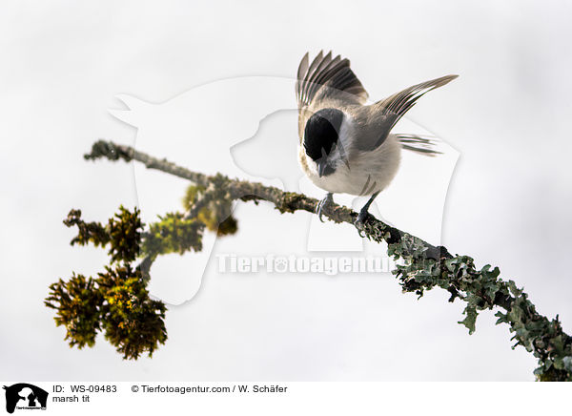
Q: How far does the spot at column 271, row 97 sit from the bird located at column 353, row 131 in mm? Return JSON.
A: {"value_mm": 45}
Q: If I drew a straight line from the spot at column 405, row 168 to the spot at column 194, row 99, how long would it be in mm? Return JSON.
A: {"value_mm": 101}
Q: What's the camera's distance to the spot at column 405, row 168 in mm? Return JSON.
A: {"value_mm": 351}
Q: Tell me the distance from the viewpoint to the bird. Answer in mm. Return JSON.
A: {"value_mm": 329}
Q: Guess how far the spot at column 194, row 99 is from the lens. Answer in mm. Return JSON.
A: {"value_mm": 358}
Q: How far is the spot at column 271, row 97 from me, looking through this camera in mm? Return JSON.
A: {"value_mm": 352}
